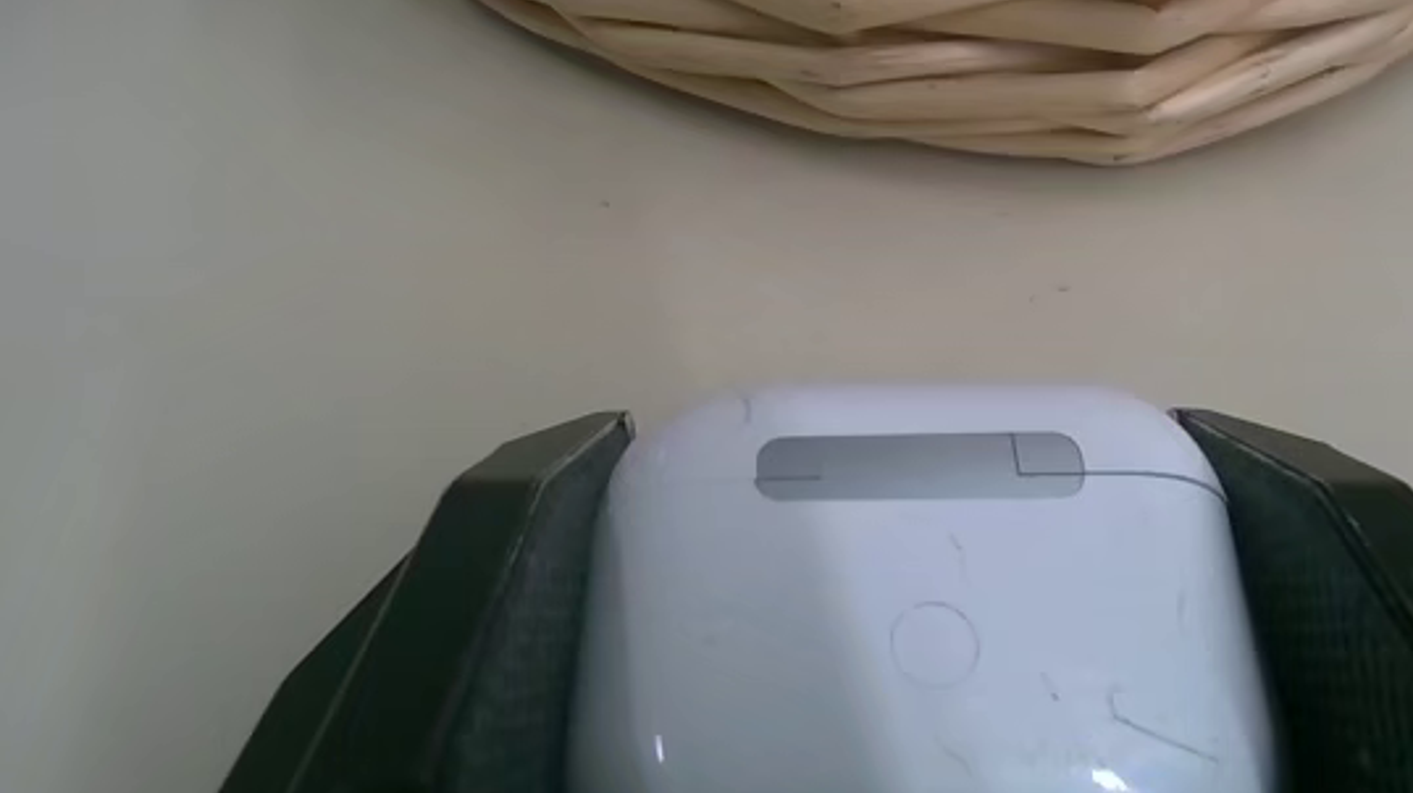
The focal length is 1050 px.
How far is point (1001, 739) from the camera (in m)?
0.070
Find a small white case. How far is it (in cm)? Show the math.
Position in the image: (920, 673)
Edges: (578, 688), (1258, 670)
Apparent size = sqrt((1258 - 578)^2 + (688 - 670)^2) = 680 px
Physical size: about 4.9 cm
Depth = focal length * physical size / apparent size = 1050 * 4.9 / 680 = 7.6 cm
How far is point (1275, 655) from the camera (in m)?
0.078
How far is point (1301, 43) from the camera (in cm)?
12.4
